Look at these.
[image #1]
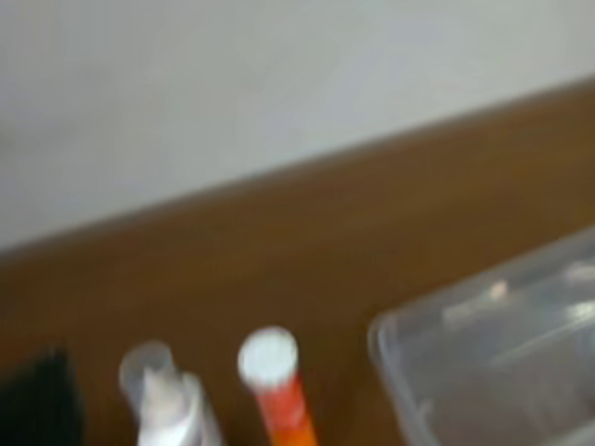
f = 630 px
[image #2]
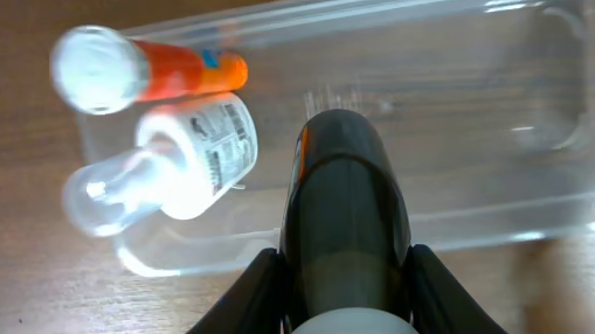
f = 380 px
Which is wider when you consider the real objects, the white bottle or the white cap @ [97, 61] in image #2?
The white bottle.
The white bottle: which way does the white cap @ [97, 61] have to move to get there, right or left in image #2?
Right.
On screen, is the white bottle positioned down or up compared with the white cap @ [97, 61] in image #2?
Down.
